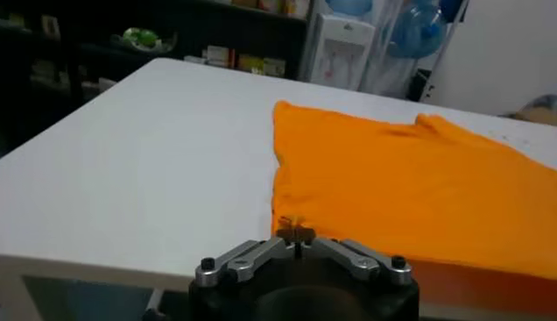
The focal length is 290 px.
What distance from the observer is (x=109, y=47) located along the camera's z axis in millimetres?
1766

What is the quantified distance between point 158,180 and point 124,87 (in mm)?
301

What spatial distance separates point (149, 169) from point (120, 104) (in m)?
0.20

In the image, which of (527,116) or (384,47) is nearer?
(384,47)

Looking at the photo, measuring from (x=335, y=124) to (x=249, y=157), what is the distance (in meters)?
0.22

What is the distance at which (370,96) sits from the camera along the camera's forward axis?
29.79 inches

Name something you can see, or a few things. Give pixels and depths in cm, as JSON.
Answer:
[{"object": "orange T-shirt", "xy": [409, 183], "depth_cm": 41.8}]

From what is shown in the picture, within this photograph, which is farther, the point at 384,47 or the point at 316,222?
the point at 384,47

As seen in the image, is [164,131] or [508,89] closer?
[164,131]

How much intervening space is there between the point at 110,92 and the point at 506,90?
2558 millimetres

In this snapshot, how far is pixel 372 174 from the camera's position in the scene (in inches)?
16.74

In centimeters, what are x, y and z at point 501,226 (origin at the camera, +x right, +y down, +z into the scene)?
(28.7, 8.5, 36.4)

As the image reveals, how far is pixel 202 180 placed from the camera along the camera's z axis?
13.94 inches

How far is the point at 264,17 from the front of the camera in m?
1.84

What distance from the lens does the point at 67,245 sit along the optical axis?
0.812 ft

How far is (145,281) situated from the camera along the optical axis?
0.799 feet

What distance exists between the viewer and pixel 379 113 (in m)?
0.66

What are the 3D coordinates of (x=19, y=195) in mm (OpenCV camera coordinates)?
(-259, 35, 286)
